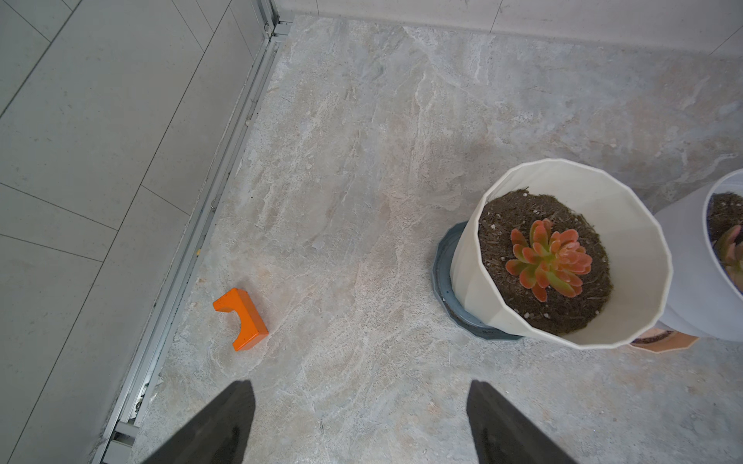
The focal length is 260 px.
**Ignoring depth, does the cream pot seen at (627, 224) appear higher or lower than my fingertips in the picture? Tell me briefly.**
The cream pot seen at (627, 224) is higher in the picture.

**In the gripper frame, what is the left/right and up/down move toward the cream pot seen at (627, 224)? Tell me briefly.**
21 cm to the right and 1 cm up.

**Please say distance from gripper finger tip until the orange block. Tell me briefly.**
23 cm.

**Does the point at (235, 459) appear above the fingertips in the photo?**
No.

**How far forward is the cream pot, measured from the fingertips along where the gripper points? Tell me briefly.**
13 cm forward.

